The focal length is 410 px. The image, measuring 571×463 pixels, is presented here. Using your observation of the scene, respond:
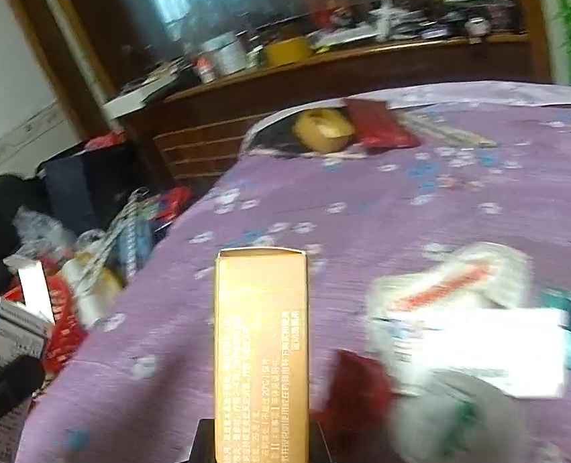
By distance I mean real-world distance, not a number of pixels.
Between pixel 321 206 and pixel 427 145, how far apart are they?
0.608 feet

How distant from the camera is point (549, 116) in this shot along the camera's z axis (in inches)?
20.50

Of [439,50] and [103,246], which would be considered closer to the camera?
[439,50]

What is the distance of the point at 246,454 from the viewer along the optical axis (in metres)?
0.088

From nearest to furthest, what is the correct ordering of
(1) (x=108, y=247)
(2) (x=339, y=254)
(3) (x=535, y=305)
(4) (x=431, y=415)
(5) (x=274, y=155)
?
(4) (x=431, y=415), (3) (x=535, y=305), (2) (x=339, y=254), (5) (x=274, y=155), (1) (x=108, y=247)

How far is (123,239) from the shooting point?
110.2 cm

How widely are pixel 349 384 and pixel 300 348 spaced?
0.112m

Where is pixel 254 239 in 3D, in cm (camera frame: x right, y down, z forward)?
(-3.2, 0.8, 42.8)

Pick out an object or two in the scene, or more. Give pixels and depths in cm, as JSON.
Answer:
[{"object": "red scrap", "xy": [356, 392], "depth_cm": 19.1}, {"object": "orange box", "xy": [262, 392], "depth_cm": 9.3}]

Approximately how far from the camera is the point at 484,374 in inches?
7.99

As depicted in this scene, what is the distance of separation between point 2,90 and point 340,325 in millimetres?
1699

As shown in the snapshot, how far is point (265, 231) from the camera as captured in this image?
438 millimetres

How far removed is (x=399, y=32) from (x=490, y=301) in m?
0.782

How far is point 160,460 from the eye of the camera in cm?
22.9

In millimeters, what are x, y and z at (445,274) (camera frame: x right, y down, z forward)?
(106, 24, 257)

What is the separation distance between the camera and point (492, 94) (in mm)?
605

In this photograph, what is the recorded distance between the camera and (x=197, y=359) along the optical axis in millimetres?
302

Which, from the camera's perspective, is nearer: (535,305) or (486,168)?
(535,305)
